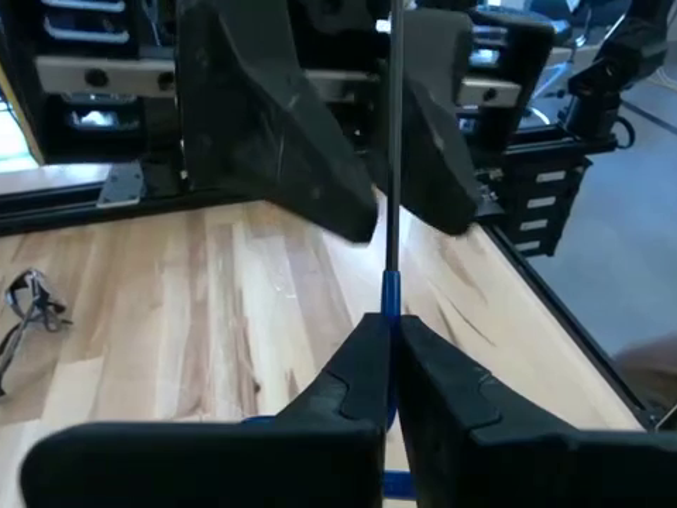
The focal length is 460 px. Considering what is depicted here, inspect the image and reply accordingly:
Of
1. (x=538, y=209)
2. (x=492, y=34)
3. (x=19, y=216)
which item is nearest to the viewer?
(x=492, y=34)

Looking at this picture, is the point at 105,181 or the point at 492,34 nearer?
the point at 492,34

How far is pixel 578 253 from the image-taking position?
1669mm

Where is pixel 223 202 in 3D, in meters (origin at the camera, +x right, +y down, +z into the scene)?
(-0.149, -0.066, 0.591)

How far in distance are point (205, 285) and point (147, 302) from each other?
0.191ft

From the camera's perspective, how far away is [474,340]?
0.409 meters

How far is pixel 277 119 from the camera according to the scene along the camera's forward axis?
0.391 feet

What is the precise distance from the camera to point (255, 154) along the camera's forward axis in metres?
0.138

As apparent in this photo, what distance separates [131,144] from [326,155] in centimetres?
9.0

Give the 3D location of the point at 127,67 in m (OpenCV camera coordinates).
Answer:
(-0.064, -0.057, 0.138)

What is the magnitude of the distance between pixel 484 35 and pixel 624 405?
1.048 ft

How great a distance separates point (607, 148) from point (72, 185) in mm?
754

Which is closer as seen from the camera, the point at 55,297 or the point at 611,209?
the point at 55,297

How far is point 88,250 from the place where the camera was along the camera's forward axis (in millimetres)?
521

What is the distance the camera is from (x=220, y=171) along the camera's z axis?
14.7cm

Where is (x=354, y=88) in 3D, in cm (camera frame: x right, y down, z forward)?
(0.6, -5.9, 16.4)

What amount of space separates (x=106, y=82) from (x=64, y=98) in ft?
0.056

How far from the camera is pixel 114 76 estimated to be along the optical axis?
0.452ft

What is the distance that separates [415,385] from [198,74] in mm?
104

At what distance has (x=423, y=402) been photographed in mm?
73

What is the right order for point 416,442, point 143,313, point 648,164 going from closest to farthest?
point 416,442
point 143,313
point 648,164

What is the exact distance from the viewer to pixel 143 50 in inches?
5.56
